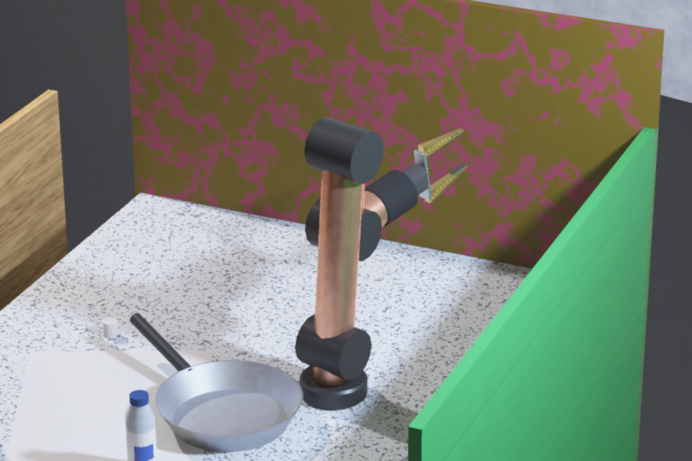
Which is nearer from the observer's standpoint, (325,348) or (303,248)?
(325,348)

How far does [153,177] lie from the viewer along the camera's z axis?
456.7 cm

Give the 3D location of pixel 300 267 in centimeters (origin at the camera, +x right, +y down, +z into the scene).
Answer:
(-8.4, 6.8, 431.2)

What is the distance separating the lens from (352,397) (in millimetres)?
3854

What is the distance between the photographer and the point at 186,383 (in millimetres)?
3886

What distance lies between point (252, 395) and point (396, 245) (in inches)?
23.75

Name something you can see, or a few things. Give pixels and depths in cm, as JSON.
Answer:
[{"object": "pan", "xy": [223, 399], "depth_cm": 388.3}, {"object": "bottle", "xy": [140, 428], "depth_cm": 363.4}]

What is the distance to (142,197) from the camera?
4.576 m

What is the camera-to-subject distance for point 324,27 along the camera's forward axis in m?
4.270

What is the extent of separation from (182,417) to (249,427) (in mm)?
115

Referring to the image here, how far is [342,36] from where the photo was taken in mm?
4262

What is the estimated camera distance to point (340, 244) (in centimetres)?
376.0

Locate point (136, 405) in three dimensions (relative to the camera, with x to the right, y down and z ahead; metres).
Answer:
(-0.322, 0.269, 3.624)

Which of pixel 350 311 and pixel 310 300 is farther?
pixel 310 300

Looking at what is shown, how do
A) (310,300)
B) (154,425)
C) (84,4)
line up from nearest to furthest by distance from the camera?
1. (154,425)
2. (310,300)
3. (84,4)

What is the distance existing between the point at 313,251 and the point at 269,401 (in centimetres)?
55.2

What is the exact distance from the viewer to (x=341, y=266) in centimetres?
377.5

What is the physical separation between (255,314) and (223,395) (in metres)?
0.291
